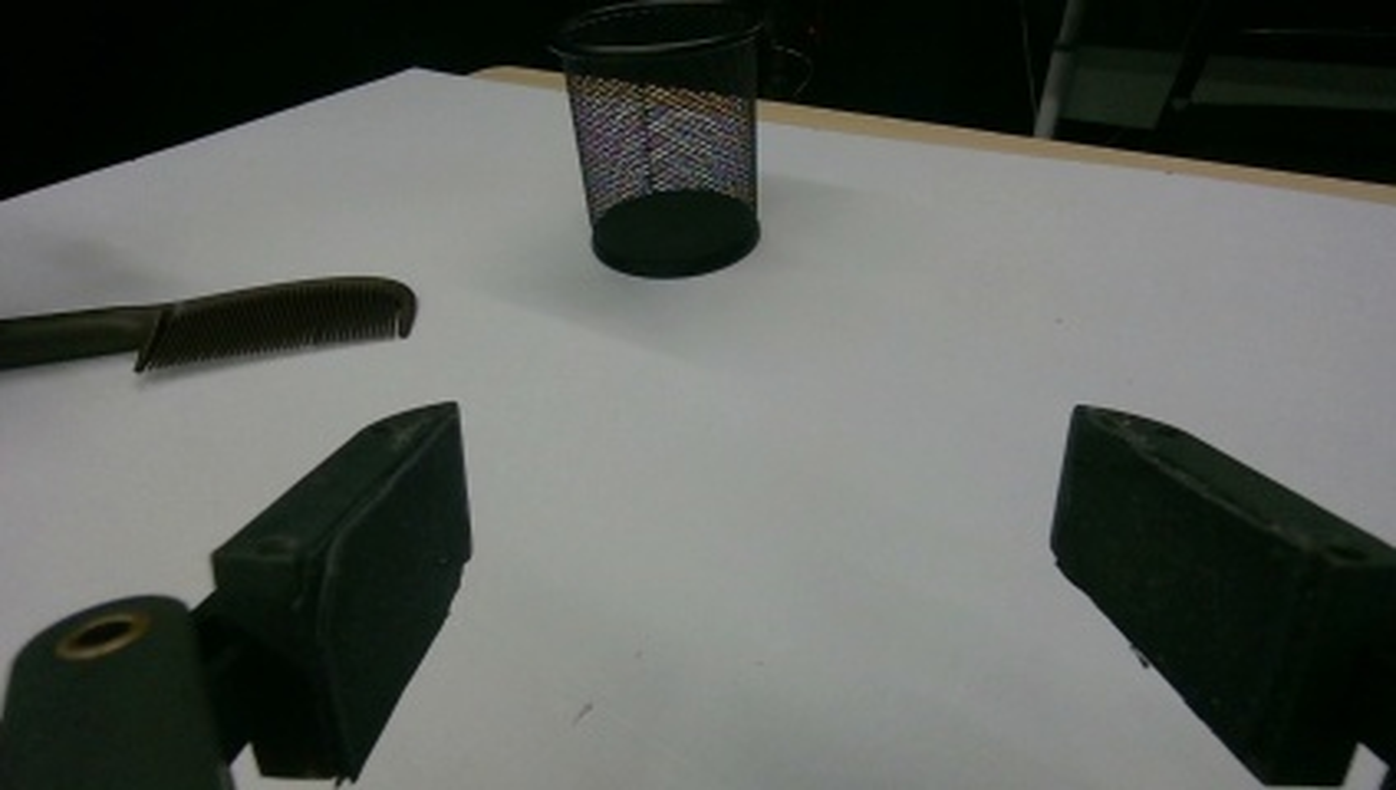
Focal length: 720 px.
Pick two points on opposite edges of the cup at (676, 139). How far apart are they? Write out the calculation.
True size ≈ 7.6 cm
Opposite edges: (577, 139), (755, 139)
Size in pixels = 755 − 577 = 178 px
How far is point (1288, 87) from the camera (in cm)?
124.2
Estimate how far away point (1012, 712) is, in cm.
16.4
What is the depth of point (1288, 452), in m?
0.220
